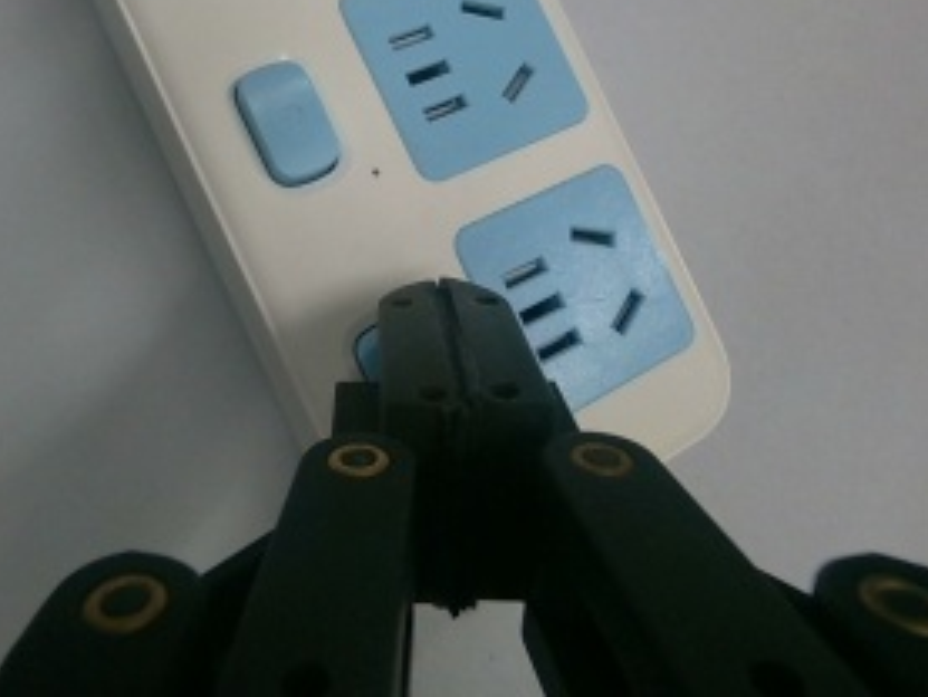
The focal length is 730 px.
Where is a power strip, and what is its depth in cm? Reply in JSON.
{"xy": [370, 95], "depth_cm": 11.7}
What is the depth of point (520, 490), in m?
0.076
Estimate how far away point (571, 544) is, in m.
0.063
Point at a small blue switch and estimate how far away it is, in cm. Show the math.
Location: (276, 102)
Edge pixels: (262, 67), (313, 180)
Size in the image = √((313 − 262)² + (180 − 67)²) = 124 px
True size ≈ 1.9 cm
Depth = focal length × true size ÷ size in the image = 730 × 1.9 ÷ 124 = 11.2 cm
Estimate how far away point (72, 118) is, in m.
0.131
